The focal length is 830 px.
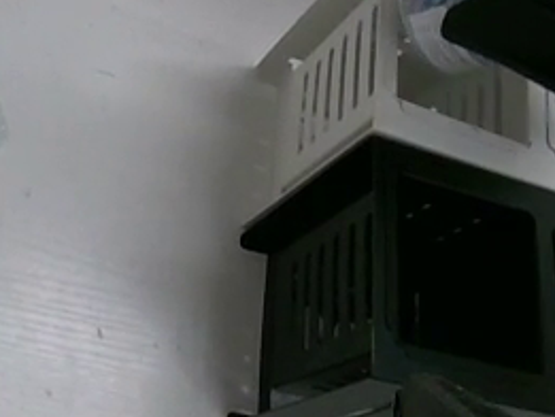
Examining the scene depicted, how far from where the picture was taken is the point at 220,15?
1.694 ft

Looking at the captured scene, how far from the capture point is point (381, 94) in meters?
0.374

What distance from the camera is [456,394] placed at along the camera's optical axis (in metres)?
0.129

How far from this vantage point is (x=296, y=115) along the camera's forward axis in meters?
0.471

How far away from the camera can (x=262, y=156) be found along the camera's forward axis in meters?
0.494

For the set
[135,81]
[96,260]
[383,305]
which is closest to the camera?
[383,305]

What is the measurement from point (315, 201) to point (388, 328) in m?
0.097

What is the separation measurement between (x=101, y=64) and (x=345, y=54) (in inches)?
5.26

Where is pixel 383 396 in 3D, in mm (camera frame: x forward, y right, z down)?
(343, 43, 78)

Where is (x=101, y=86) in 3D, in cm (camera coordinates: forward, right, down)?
(45.8, -9.7, -6.7)

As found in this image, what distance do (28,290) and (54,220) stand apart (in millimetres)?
40

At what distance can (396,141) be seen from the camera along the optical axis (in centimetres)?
36.8

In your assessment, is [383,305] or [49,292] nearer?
[383,305]

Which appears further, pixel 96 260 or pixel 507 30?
pixel 96 260

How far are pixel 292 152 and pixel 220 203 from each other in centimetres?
4.9

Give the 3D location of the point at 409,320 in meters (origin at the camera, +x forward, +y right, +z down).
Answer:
(0.459, 0.071, 0.061)

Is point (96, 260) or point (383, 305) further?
point (96, 260)

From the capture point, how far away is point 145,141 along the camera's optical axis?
45.9cm

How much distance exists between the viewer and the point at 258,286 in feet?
1.509

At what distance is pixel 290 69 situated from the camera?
50.2cm

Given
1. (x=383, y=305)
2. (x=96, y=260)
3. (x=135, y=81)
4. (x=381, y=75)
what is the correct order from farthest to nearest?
(x=135, y=81)
(x=96, y=260)
(x=381, y=75)
(x=383, y=305)

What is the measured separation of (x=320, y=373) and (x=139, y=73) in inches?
8.00

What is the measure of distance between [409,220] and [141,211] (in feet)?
0.459
